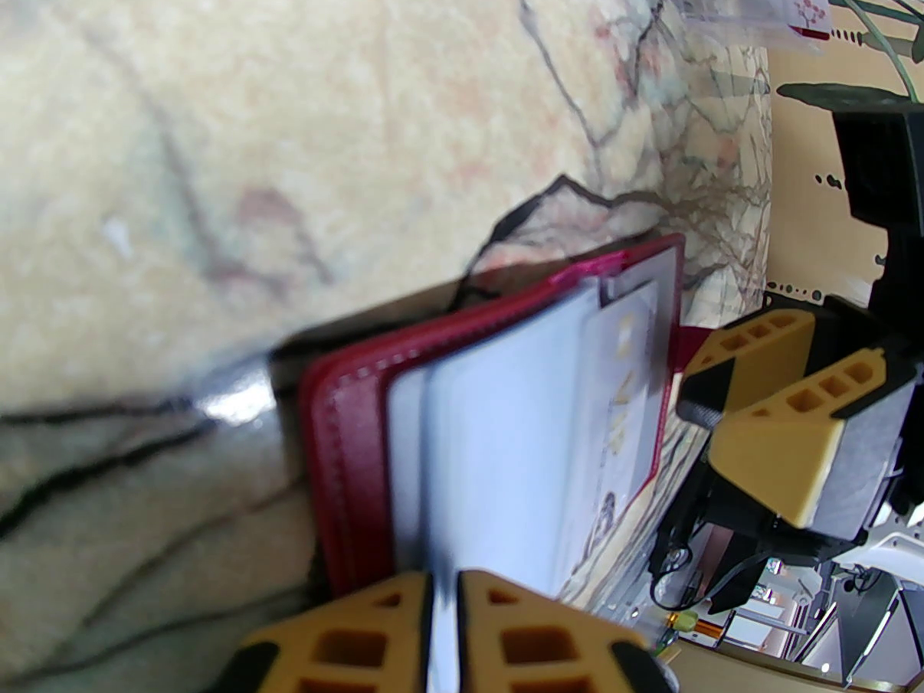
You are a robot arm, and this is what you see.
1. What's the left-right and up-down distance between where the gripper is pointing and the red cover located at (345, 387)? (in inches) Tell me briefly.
Shift it 0.3 inches to the left and 1.8 inches up.
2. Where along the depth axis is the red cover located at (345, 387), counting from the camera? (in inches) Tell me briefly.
It's about 2.6 inches away.
